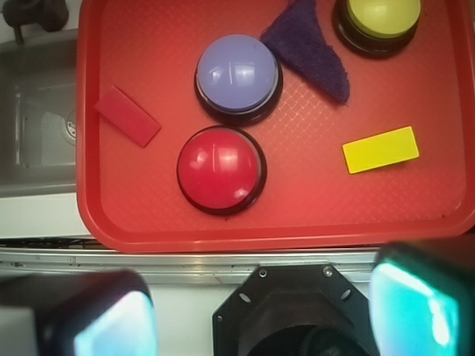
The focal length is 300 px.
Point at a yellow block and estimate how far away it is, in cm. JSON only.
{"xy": [380, 149], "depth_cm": 28.6}
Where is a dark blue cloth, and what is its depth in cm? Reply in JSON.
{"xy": [307, 44], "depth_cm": 28.7}
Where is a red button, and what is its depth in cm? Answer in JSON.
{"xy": [220, 167], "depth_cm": 26.0}
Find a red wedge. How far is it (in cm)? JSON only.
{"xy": [128, 115], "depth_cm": 28.4}
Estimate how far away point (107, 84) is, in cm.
29.4
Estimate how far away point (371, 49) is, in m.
0.292
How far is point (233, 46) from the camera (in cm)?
26.0
